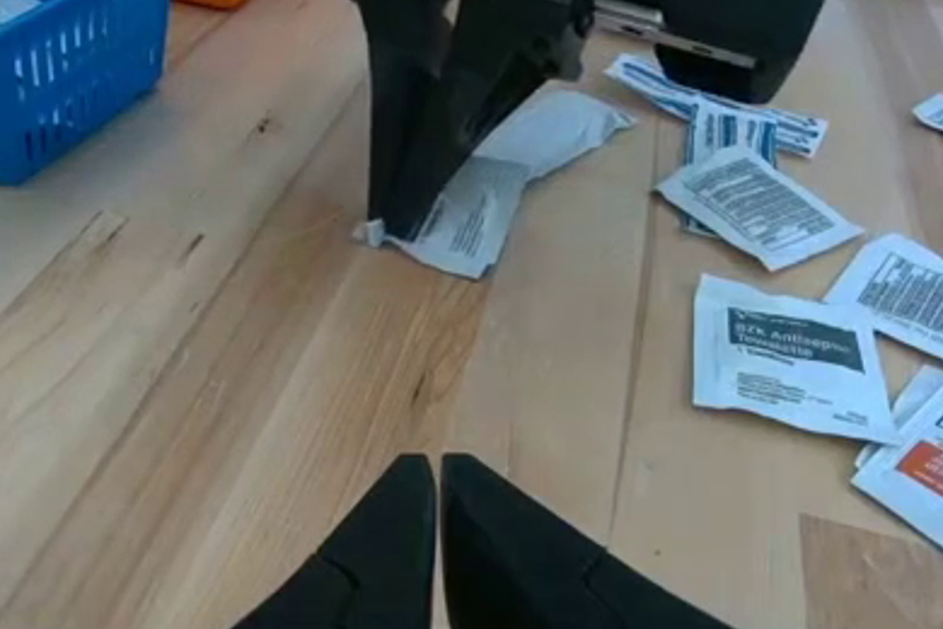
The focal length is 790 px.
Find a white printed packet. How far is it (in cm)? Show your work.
Position in the image: (784, 349)
Opposite edges: (696, 339), (884, 381)
Size in the image = √((884 − 696)² + (381 − 339)²) = 193 px
Physical size ≈ 5.3 cm
Distance from the camera = focal length × physical size ÷ size in the image = 790 × 5.3 ÷ 193 = 21.7 cm
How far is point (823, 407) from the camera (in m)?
0.21
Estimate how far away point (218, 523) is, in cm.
18.4
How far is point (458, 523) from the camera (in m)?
0.09
